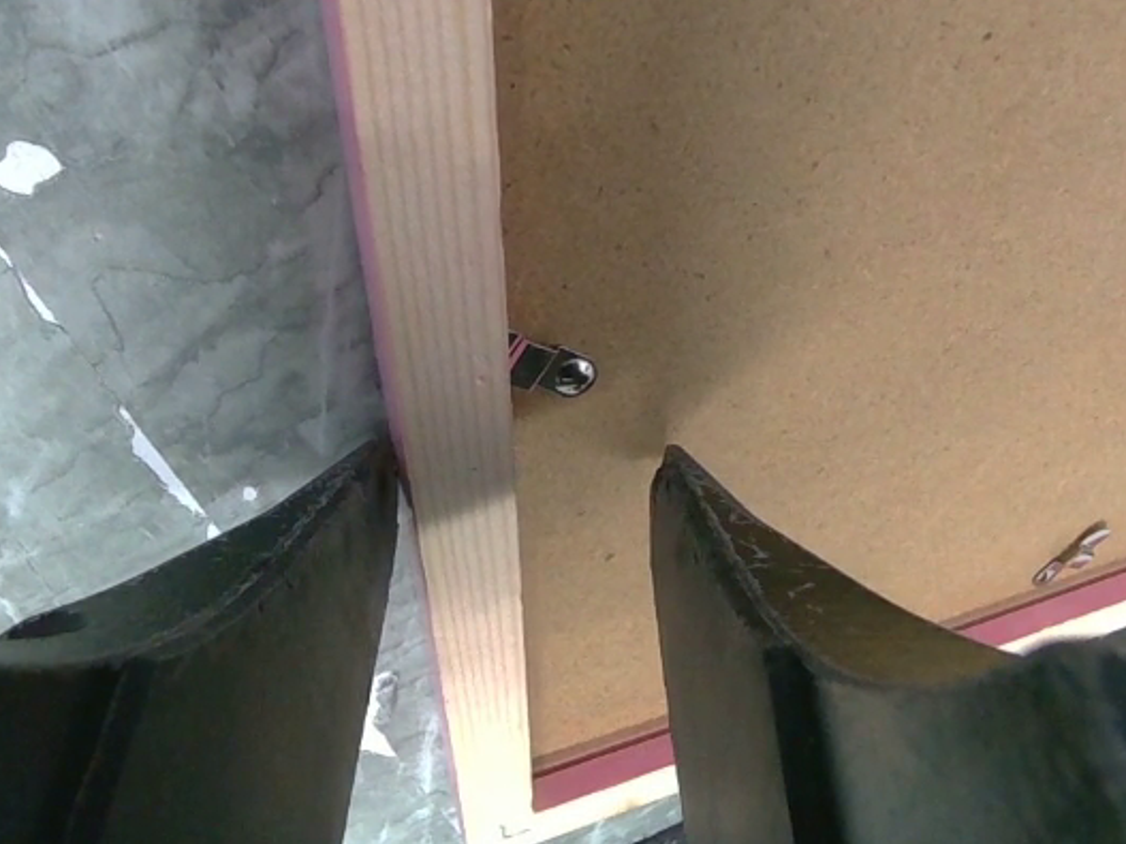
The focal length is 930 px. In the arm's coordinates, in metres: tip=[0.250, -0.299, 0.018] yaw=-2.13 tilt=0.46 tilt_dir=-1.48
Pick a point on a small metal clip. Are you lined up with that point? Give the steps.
Small metal clip: pixel (552, 370)
Spot straight below the gripper: (520, 455)
Error right in the image: about 0.006 m
Error up in the image: about 0.017 m
Image right, in the arm's axes = (cos(yaw), sin(yaw)) = (cos(-2.13), sin(-2.13)) = (-0.531, -0.848)
Image up, in the arm's axes = (-sin(yaw), cos(yaw)) = (0.848, -0.531)
Move = error right * image right + error up * image up = 0.006 * (-0.531, -0.848) + 0.017 * (0.848, -0.531) = (0.011, -0.014) m
Goal = tip + move = (0.250, -0.299) + (0.011, -0.014) = (0.261, -0.313) m
Length of the move = sqrt(0.011^2 + (-0.014)^2) = 0.018 m
Lined up (within 0.02 m)? 0.018 < 0.02, so yes
